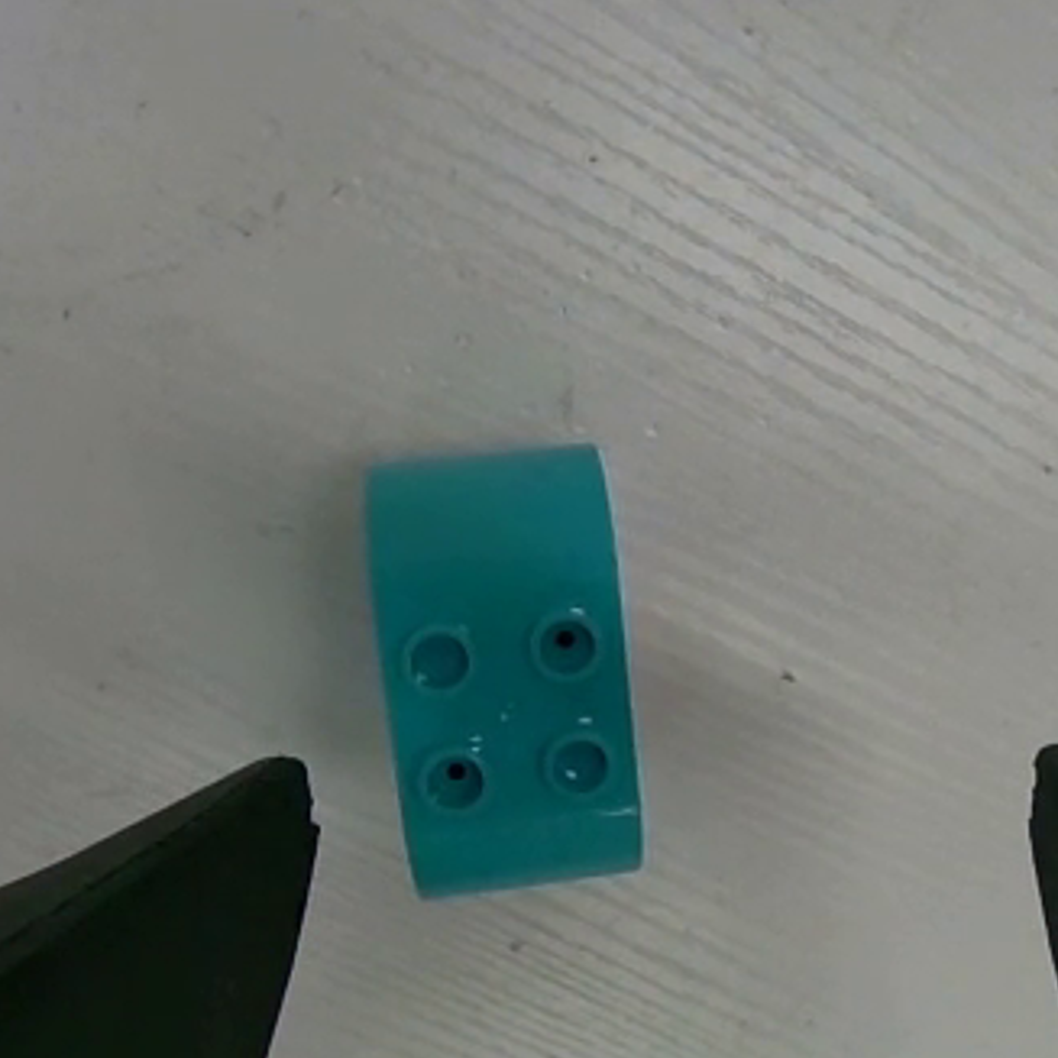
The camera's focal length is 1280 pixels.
Q: Looking at this photo, what's the depth of the teal lego at pixel <496, 580> (cm)?
A: 16.4 cm.
Q: Tell me how long the teal lego at pixel <496, 580> is, end to end. (in cm)
A: 5.9 cm.
Q: Could a parallel gripper set to 2 cm close around the teal lego at pixel <496, 580>? Answer yes or no.
A: No.
